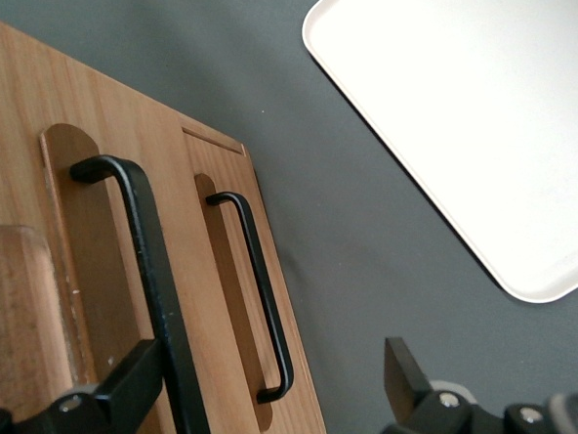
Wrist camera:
Operator: Which of the two, the point at x=15, y=276 or the point at x=299, y=320, is further from the camera?
Robot: point at x=299, y=320
Operator: Distance of the point at x=322, y=315 relative to the point at x=62, y=327, in cm? Just the number.
Robot: 30.1
Operator: Distance of the point at x=569, y=115 from the lens, in cm? Just the number.
Robot: 34.1
Operator: The point at x=62, y=327 or the point at x=550, y=13: which one is nearer the camera?
Robot: point at x=62, y=327
Operator: In this picture, how far from the camera is the point at x=247, y=168, in cm? Just the number.
Robot: 39.9
